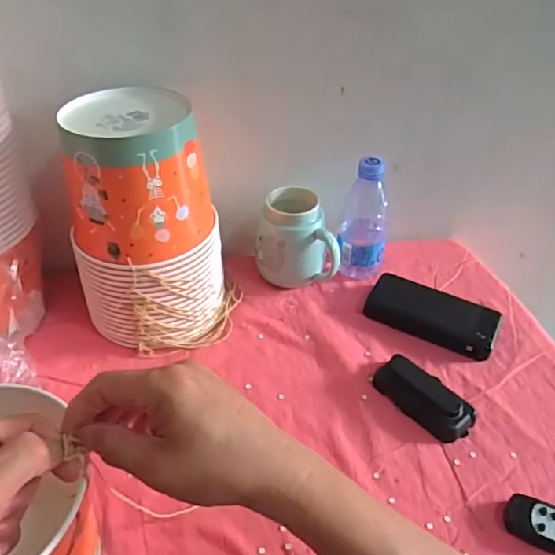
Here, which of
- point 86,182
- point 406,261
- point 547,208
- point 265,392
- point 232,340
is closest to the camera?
point 86,182

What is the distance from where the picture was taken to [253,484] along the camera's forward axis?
1.035 feet

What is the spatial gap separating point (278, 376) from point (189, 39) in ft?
1.243

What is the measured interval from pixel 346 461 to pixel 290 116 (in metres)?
0.401

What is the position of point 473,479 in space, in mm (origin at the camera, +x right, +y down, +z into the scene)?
(187, 193, 512)

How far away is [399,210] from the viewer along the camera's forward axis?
0.774 metres

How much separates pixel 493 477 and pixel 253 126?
46.4 centimetres

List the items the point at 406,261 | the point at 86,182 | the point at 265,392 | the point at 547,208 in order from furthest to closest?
1. the point at 547,208
2. the point at 406,261
3. the point at 265,392
4. the point at 86,182

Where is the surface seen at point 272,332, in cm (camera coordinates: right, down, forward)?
(-0.6, 6.7, 64.8)

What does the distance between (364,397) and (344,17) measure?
42.1cm

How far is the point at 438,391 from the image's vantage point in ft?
1.870

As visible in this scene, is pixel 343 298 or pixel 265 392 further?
pixel 343 298

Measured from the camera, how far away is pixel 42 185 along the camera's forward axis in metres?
0.598

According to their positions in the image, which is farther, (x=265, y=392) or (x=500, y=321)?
(x=500, y=321)

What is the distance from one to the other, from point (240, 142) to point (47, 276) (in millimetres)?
286

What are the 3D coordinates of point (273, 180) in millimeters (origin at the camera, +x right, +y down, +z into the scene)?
(-5, -125, 688)

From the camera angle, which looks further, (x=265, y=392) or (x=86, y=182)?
(x=265, y=392)

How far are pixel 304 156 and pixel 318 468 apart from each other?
1.449ft

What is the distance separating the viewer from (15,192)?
544mm

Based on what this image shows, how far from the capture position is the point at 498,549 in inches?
18.17

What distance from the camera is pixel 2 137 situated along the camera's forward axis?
50.7 centimetres

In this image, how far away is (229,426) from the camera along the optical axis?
1.049 feet

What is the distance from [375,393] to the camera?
584 millimetres
